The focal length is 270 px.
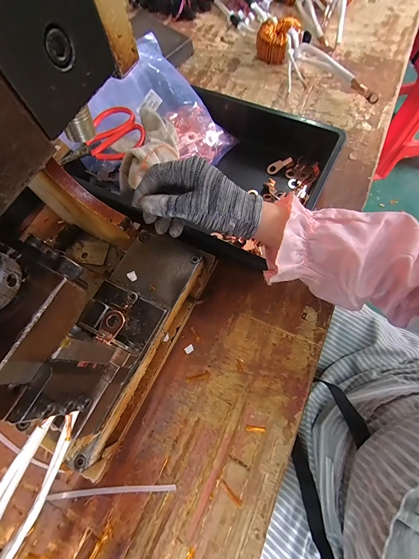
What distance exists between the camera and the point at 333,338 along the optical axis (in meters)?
0.52

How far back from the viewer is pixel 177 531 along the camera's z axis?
11.42 inches

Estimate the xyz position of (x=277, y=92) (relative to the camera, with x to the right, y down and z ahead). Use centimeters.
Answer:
(13.0, -35.5, 50.5)

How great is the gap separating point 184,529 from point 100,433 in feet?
0.50

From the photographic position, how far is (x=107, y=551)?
288mm

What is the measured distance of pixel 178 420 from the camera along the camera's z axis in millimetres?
330

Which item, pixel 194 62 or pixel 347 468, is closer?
pixel 347 468

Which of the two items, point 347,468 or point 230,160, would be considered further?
point 230,160

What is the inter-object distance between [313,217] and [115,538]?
0.41 m

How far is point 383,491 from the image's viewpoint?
0.681 ft

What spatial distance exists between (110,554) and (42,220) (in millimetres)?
462

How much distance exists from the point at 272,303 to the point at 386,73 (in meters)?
0.50

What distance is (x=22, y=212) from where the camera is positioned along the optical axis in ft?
1.57

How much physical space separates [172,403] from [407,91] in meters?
1.40

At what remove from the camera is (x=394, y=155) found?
1.02m

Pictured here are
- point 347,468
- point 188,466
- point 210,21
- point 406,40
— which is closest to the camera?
point 188,466

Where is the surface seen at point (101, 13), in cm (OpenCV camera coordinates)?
(-4.1, -10.1, 10.1)

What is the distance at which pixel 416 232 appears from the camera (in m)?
0.27

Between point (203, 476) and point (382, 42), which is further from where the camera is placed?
point (382, 42)

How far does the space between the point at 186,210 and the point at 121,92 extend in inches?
12.44

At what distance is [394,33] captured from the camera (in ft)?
1.68

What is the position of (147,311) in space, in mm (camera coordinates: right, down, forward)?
(-66, 34, 282)

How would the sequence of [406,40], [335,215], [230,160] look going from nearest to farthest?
[335,215]
[230,160]
[406,40]
